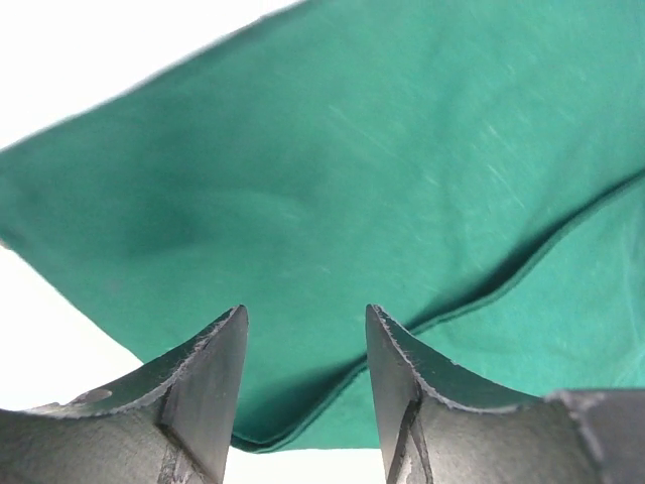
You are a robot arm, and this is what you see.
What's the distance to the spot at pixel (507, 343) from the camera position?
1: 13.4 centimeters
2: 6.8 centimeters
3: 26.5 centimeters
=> 3
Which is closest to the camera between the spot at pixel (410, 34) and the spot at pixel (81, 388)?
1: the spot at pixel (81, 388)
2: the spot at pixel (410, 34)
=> 2
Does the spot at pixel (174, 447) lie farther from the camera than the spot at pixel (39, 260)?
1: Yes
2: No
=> 2
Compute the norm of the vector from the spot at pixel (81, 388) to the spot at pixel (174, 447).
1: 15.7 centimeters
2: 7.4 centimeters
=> 1
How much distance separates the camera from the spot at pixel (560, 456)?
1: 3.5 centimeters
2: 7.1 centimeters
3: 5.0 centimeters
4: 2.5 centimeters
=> 1
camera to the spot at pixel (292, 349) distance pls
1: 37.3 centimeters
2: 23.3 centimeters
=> 2
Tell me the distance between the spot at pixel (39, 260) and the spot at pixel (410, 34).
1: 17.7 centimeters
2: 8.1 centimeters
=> 1
